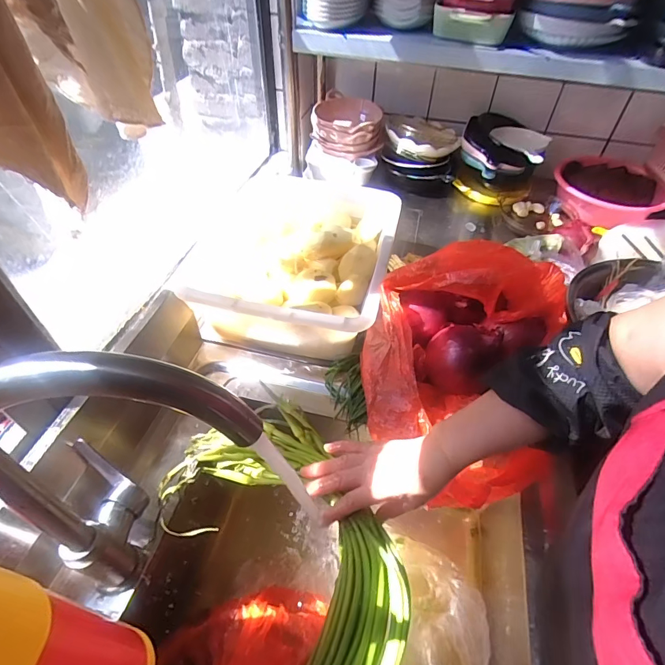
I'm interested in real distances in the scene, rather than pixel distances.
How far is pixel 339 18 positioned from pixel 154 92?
0.805 meters

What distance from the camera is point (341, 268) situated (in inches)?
25.53

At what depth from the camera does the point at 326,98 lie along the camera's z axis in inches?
36.62

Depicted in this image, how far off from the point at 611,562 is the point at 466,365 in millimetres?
348

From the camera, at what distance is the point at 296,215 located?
81.7 centimetres

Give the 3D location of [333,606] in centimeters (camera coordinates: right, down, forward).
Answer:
(0.0, 25.3, 36.8)

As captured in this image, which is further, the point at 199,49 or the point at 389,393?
the point at 199,49

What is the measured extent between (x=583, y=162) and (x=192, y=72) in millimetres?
942

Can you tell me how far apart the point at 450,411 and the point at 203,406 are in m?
0.389

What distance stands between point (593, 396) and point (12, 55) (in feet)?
1.842

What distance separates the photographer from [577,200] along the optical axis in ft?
2.766

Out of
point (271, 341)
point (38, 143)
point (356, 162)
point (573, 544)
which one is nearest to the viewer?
point (573, 544)

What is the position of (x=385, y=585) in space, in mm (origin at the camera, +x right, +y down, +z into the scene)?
(49, 233, 366)

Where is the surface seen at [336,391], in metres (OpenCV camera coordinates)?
(0.006, 0.088, 0.595)

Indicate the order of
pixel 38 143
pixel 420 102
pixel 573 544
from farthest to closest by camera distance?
pixel 420 102
pixel 38 143
pixel 573 544

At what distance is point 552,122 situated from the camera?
2.783 feet

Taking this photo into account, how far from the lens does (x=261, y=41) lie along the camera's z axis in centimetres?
78.9

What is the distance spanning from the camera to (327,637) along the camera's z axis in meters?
0.349

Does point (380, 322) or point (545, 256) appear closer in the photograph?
point (380, 322)

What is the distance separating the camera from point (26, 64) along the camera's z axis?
0.336 meters

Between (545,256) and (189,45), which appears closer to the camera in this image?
(545,256)

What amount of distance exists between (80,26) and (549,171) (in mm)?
908

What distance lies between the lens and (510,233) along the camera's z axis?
85.9 cm
